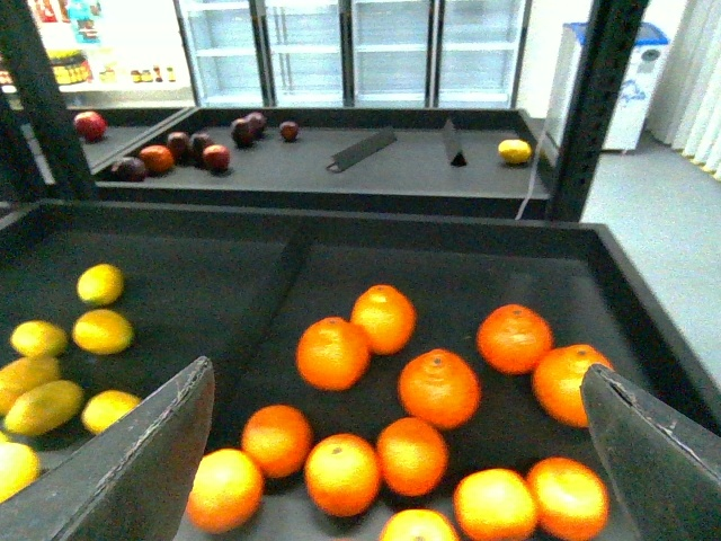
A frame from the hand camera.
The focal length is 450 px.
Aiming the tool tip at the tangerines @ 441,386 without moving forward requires 8.5 cm right and 30.1 cm down.
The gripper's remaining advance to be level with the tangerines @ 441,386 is 31.1 cm.
